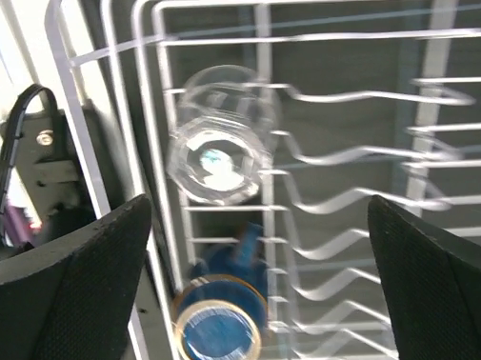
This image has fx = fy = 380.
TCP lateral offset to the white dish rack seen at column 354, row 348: right by 9 cm
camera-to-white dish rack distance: 38 cm
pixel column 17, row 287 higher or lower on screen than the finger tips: lower
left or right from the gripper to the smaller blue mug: left
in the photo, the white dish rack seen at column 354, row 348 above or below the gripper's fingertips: below
